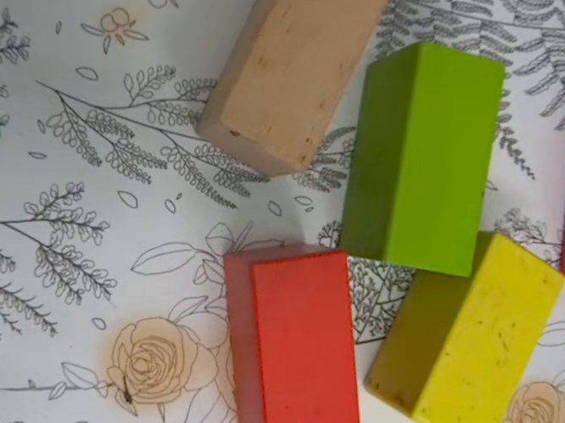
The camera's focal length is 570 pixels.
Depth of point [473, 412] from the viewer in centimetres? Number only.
18.2
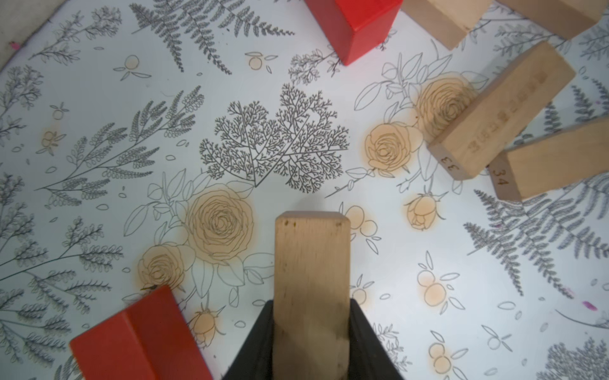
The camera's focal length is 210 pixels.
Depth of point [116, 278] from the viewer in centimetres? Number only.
12.4
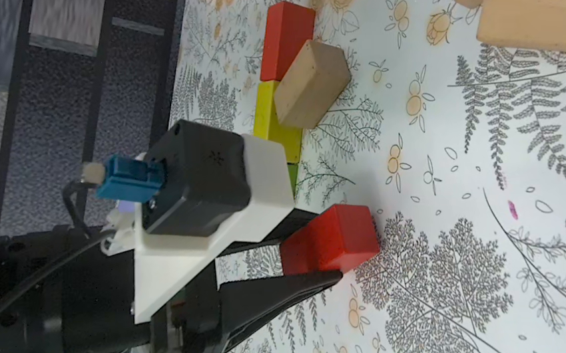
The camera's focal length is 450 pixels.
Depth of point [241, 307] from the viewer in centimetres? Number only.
24.2
